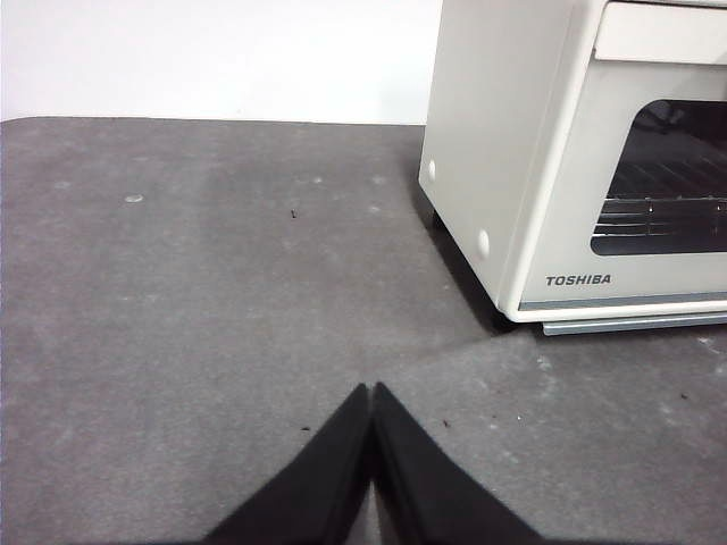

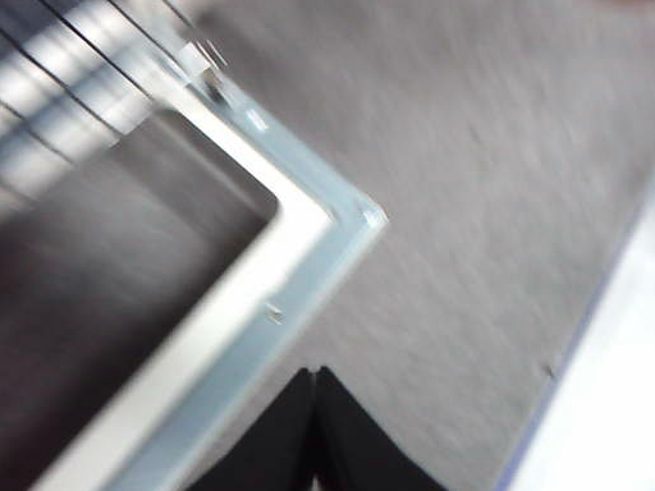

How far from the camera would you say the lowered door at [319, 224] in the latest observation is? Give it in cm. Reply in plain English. The lowered door at [319, 224] in the latest observation lies at roughly 30.3 cm from the camera.
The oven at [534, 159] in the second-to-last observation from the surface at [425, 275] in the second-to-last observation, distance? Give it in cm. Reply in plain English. Taking depth into account, the oven at [534, 159] in the second-to-last observation and the surface at [425, 275] in the second-to-last observation are 15.2 cm apart.
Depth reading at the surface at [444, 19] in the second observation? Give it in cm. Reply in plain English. The surface at [444, 19] in the second observation is at a depth of 44.2 cm.
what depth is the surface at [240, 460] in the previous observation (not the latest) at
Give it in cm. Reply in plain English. The camera sees the surface at [240, 460] in the previous observation (not the latest) at a depth of 24.4 cm.
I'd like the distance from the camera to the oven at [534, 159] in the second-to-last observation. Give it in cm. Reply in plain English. The depth of the oven at [534, 159] in the second-to-last observation is 26.1 cm.
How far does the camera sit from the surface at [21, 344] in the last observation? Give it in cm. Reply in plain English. The depth at the surface at [21, 344] in the last observation is 27.4 cm.
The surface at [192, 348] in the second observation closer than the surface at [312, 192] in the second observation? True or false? true
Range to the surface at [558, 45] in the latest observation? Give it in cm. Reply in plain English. The distance between the lens and the surface at [558, 45] in the latest observation is 47.2 cm.
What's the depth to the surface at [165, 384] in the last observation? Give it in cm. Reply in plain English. Looking through the camera, the surface at [165, 384] in the last observation is about 25.3 cm away.
